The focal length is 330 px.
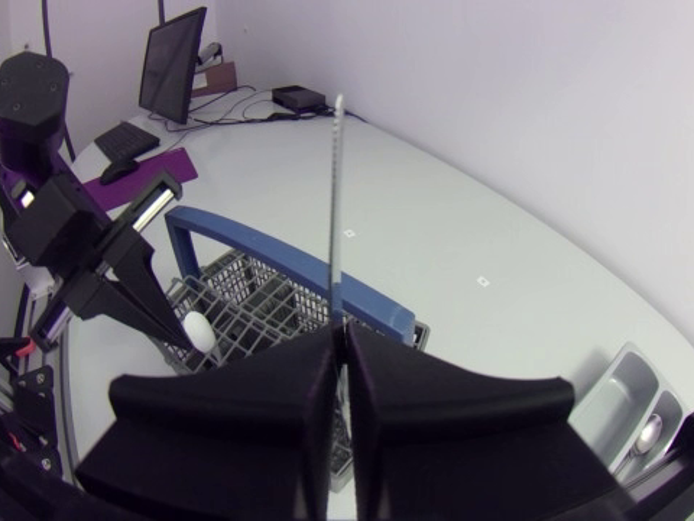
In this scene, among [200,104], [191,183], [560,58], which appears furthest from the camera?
[200,104]

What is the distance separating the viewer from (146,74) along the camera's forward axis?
3.512 ft

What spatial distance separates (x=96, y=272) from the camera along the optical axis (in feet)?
0.571

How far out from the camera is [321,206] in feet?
2.051

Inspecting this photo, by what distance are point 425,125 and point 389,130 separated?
0.515 ft

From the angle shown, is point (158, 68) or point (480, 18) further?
point (158, 68)

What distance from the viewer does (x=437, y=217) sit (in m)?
0.605

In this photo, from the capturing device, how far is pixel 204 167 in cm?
75.5

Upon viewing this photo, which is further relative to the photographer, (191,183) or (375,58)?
(375,58)

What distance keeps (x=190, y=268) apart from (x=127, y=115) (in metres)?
2.662

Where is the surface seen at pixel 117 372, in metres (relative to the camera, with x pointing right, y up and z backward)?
(-0.297, -0.150, -0.335)

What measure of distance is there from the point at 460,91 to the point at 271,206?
513 millimetres

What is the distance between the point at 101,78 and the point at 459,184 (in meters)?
2.726

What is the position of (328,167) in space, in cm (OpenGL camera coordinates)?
(-4.2, 21.8, -74.8)

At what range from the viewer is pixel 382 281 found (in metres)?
0.478

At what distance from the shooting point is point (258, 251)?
0.637 feet

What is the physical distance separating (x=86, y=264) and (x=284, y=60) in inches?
59.80

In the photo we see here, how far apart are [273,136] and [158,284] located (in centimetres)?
80.8

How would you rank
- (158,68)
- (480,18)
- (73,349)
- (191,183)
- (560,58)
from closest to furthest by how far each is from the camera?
(73,349)
(560,58)
(480,18)
(191,183)
(158,68)

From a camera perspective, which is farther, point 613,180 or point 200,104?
point 200,104

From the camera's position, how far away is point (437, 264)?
0.509 m

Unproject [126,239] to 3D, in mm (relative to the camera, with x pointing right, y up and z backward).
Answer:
(-144, 12, -180)

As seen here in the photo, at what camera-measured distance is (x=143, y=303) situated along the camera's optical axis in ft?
0.609
